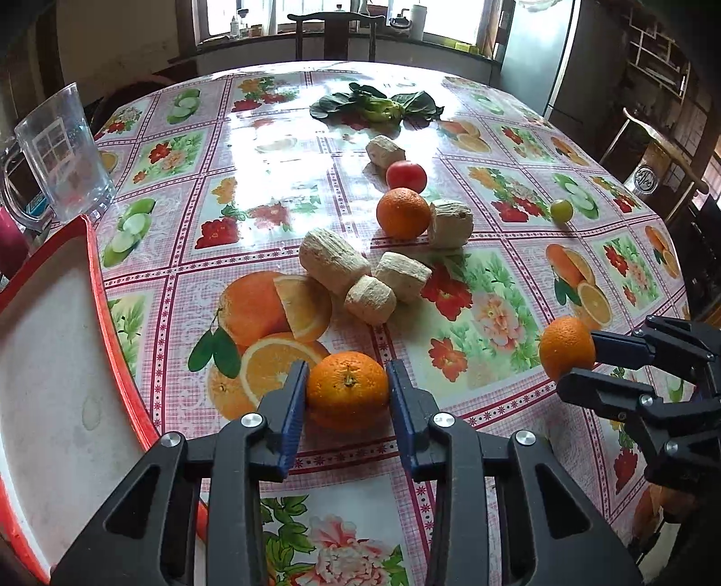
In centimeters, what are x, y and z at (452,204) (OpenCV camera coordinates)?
(6.8, -5.8, 16.2)

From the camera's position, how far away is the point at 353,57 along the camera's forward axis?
1.02 meters

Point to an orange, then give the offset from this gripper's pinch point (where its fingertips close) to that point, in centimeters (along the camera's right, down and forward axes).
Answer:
[347, 387], offset (0.1, 0.0, -3.0)

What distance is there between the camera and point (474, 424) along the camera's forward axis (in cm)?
11.8

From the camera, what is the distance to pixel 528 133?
0.33 m

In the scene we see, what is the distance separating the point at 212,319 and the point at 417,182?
0.17 metres

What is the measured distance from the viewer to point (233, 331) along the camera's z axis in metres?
0.14

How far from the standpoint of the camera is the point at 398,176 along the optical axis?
0.648 feet

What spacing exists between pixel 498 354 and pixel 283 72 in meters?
0.47

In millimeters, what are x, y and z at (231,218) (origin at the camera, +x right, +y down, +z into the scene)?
(-86, -57, 190)

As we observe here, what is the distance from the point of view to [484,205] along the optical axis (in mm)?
221

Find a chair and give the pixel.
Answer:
(335, 32)

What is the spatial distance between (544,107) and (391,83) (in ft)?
4.14

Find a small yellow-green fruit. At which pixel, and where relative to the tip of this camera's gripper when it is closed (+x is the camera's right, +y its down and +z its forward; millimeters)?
(561, 209), offset (222, -123, 81)

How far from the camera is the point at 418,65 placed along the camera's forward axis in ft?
3.66

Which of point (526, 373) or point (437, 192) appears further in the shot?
point (437, 192)

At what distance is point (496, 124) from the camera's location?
329 millimetres

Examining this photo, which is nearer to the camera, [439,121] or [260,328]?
[260,328]

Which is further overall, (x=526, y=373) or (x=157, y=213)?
(x=157, y=213)

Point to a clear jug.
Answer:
(62, 153)

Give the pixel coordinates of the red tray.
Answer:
[96,280]

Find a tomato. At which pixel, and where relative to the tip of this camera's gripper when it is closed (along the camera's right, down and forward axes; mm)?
(406,176), offset (46, -126, 65)
